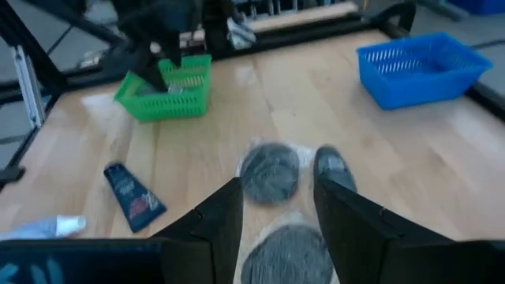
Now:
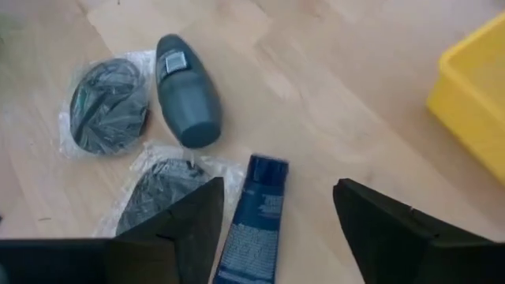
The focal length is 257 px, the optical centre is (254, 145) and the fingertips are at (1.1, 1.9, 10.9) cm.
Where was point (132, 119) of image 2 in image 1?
[286, 187]
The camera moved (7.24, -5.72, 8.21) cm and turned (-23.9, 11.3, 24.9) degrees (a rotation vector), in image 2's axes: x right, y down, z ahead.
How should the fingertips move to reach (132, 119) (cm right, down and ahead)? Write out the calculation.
In image 1: (286, 187)
Lens distortion: small
Without the rotation = (286, 187) rotated by (23.9, -11.3, -24.9) degrees = (227, 74)
Shift in x = 227 - 132 = 95 px
Pixels from centre = 227 - 254 = -27 px
Depth = (focal length · move right - pixels from centre · move ahead) / shift = (257 · 7.24 - (-27) · 8.21) / 95 = (1860.68 - (-221.67)) / 95 = 2082.35 / 95 = 21.9 cm
Right of the camera = (x - centre x) · depth / focal length = (132 - 254) · 21.9 / 257 = -10.4 cm
Down from the camera = (y - centre y) · depth / focal length = (119 - 145) · 21.9 / 257 = -2.2 cm
From the fingertips = (right, down, depth) - fingertips = (-10.4, -2.2, 21.9) - (1.1, 1.9, 10.9) = (-11.5, -4.1, 11.0) cm
Between the fingers? no
